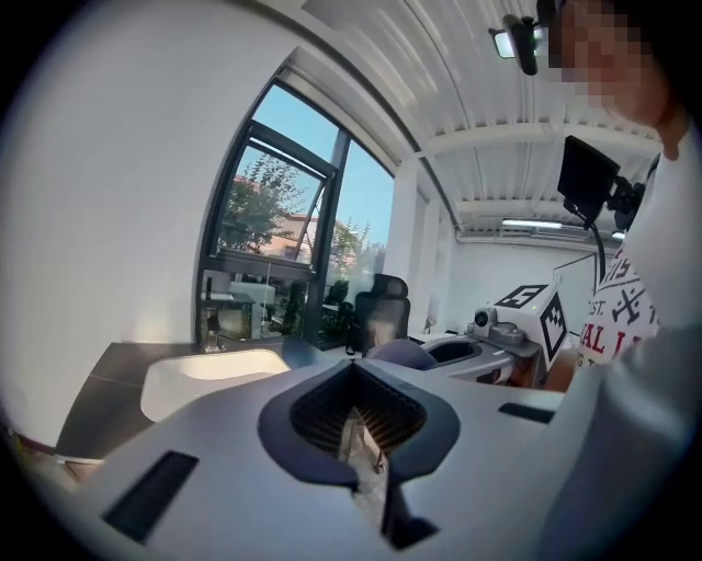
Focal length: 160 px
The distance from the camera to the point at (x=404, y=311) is 1.30 m.
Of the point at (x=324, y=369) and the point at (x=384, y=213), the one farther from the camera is the point at (x=384, y=213).
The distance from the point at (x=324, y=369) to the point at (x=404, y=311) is 1.30 m.
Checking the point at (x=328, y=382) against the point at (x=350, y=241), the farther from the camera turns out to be the point at (x=350, y=241).
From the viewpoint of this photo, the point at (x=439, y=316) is 3.18 m away.
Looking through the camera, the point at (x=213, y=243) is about 0.74 m away.
